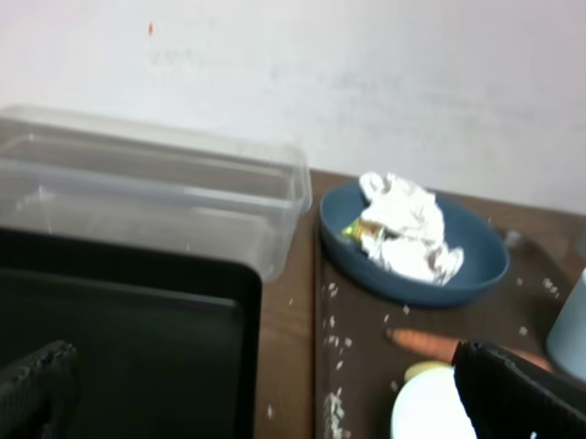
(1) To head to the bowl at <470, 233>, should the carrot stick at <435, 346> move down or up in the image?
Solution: Up
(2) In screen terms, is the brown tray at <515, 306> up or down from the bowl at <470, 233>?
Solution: Down
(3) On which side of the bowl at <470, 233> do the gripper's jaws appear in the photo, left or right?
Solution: Left
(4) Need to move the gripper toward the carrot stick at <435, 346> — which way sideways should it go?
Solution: Right
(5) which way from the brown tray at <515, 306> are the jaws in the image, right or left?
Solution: Left
